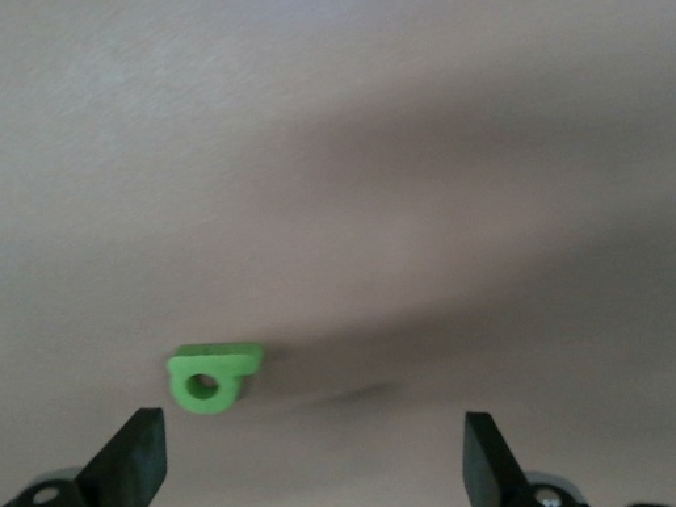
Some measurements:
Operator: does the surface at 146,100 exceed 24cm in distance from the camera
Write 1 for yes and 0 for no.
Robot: 0
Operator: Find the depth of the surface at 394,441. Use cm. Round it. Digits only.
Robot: 19
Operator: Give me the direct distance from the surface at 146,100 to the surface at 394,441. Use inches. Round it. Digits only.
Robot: 6
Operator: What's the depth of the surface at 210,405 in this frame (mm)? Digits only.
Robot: 184
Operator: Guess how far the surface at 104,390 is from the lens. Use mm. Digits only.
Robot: 194
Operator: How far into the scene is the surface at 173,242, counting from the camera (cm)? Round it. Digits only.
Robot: 18
